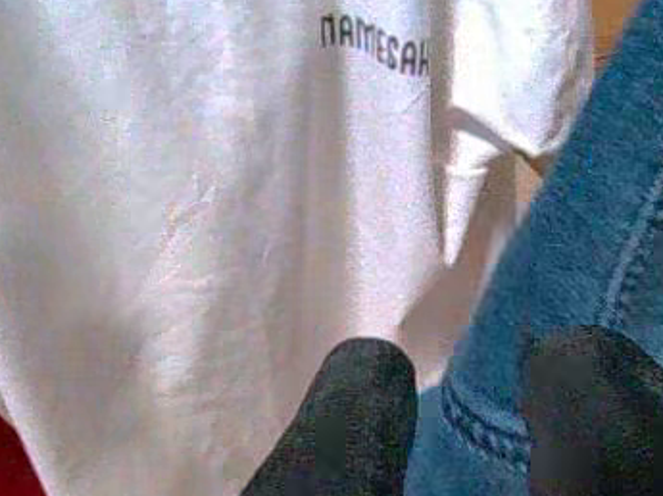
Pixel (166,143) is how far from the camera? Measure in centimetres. around 35.1 cm
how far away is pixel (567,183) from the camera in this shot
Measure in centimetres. around 11.3 cm
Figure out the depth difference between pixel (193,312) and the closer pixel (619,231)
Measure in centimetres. around 27.6 cm
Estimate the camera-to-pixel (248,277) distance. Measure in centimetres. around 40.5 cm
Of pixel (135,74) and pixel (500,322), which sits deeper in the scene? pixel (135,74)
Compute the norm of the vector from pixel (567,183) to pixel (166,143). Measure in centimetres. around 26.4 cm
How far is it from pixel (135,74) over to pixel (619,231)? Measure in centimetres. around 26.0 cm
